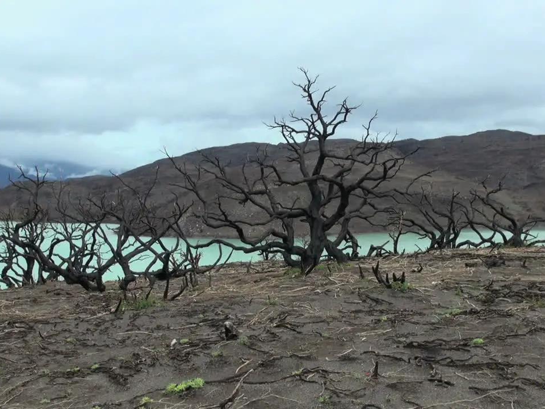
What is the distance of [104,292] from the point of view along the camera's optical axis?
11.5 meters

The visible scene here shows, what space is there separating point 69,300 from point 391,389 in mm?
7546

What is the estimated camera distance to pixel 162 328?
676 cm

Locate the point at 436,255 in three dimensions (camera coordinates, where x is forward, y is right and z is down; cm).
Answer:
(1318, 431, 133)

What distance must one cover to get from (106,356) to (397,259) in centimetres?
870

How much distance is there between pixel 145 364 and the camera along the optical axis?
535 centimetres

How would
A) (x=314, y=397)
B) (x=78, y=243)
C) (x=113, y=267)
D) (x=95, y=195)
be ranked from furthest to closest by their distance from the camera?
1. (x=78, y=243)
2. (x=113, y=267)
3. (x=95, y=195)
4. (x=314, y=397)

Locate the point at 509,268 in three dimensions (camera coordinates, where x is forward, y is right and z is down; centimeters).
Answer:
(971, 460, 124)

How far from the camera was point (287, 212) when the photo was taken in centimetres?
1142

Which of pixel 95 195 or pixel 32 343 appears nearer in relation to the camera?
pixel 32 343

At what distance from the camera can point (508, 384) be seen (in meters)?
4.16

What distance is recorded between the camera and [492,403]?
3893 mm

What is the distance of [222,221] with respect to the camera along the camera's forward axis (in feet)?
39.5

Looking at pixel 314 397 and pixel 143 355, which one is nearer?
pixel 314 397

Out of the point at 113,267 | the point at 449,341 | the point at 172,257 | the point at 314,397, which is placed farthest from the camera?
the point at 113,267

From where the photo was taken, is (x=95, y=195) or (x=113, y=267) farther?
(x=113, y=267)

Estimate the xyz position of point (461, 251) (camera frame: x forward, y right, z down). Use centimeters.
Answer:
(1478, 557, 138)

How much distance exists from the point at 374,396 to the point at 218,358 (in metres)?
1.85

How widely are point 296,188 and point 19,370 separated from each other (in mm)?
67353

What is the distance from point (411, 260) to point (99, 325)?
7.58 metres

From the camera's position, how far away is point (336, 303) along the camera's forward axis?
7.50 m

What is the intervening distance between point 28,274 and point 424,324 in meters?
14.6

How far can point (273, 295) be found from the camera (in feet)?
27.4
